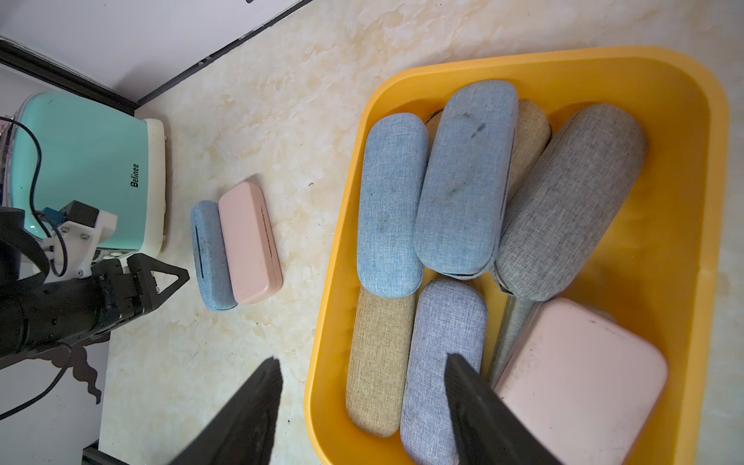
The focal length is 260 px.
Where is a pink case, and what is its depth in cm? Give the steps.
Pixel: (244, 214)
Endpoints: (237, 185), (260, 300)
Size in the image = √((260 - 237)² + (300 - 185)²) = 117 px
True size ≈ 16.9 cm
Depth = focal length × true size / size in the image = 260 × 16.9 / 117 = 37.6 cm
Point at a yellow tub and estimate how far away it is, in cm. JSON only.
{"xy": [647, 278], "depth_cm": 18.9}
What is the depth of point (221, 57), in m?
0.538
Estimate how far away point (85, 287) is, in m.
0.278
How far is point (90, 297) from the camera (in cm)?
27.7
